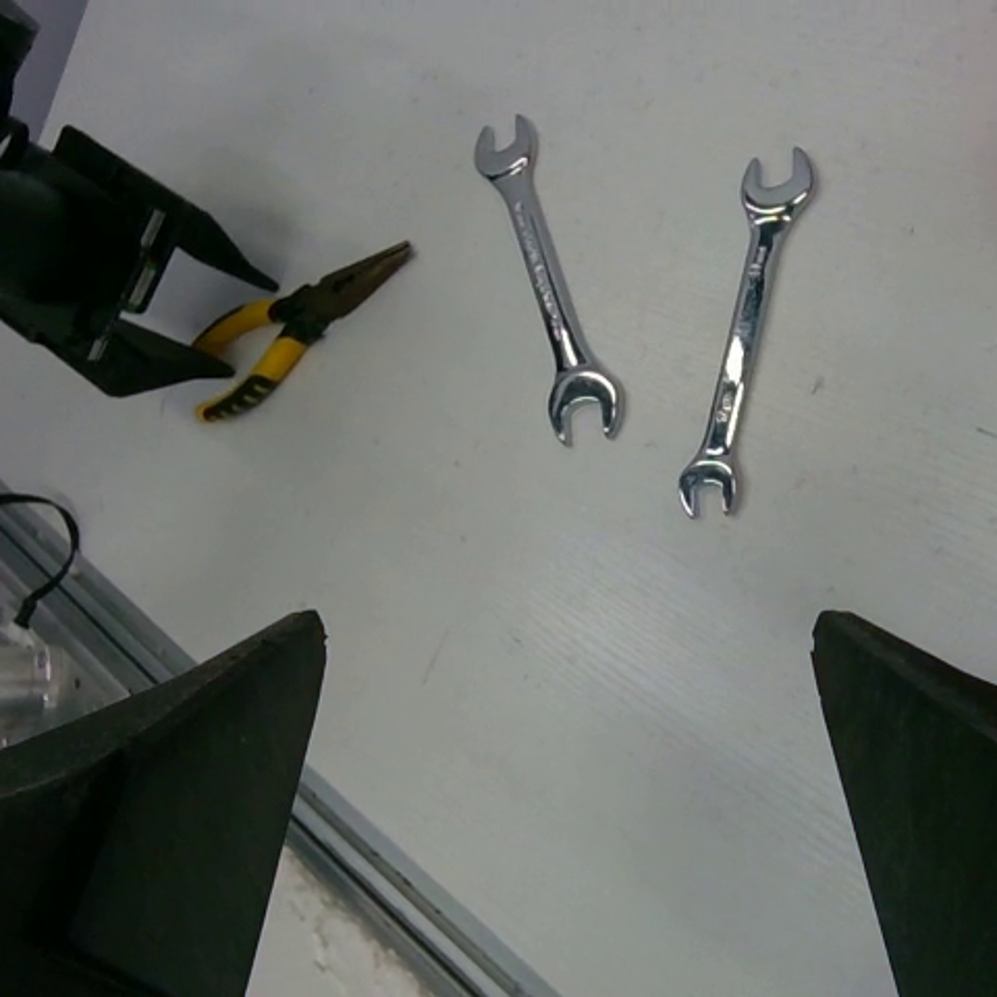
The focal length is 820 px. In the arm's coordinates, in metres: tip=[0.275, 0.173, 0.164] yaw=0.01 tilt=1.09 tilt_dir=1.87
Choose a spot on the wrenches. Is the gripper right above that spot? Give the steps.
Wrenches: pixel (547, 281)
Where the gripper would land: (802, 638)
Gap right in the picture ~ -0.103 m
Gap up in the picture ~ 0.162 m
Picture right, in the arm's axes = (cos(yaw), sin(yaw)) = (cos(0.01), sin(0.01)) = (1.000, 0.010)
Picture up, in the arm's axes = (-sin(yaw), cos(yaw)) = (-0.010, 1.000)
Move = gap right * picture right + gap up * picture up = -0.103 * (1.000, 0.010) + 0.162 * (-0.010, 1.000) = (-0.105, 0.161) m
Target = tip + move = (0.275, 0.173) + (-0.105, 0.161) = (0.170, 0.334) m
Distance to move = sqrt((-0.105)**2 + 0.161**2) = 0.192 m
Lined up (within 0.02 m)? 0.192 >= 0.02, so no
